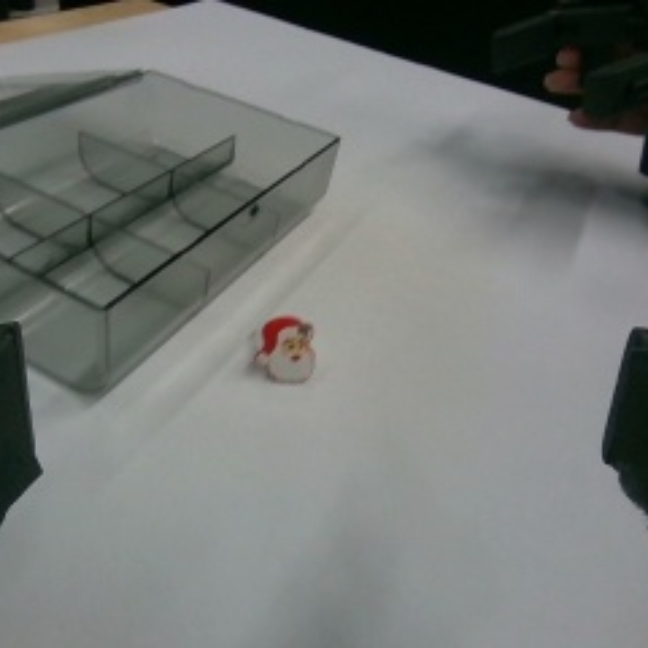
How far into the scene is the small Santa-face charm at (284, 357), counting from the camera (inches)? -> 8.7 inches.
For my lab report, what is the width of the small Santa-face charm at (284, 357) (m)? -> 0.020 metres.
